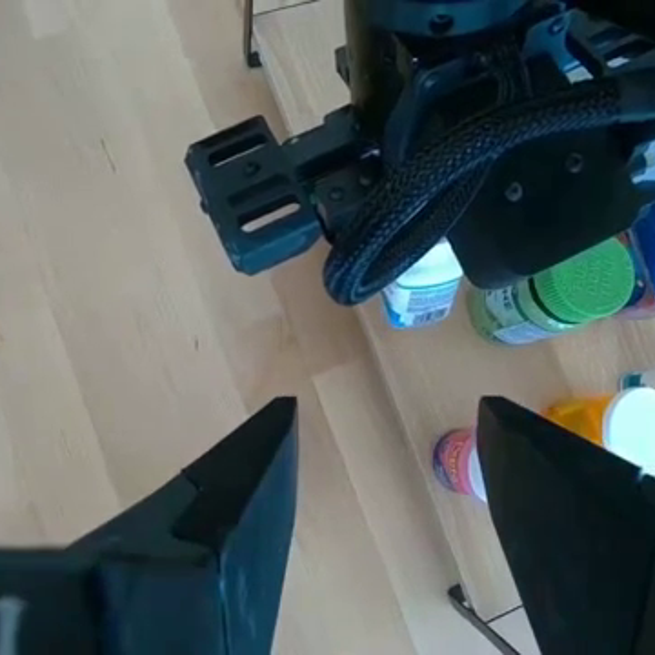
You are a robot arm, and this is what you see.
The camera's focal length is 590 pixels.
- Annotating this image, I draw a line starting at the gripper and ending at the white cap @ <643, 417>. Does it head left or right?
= right
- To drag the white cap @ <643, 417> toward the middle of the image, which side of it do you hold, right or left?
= left
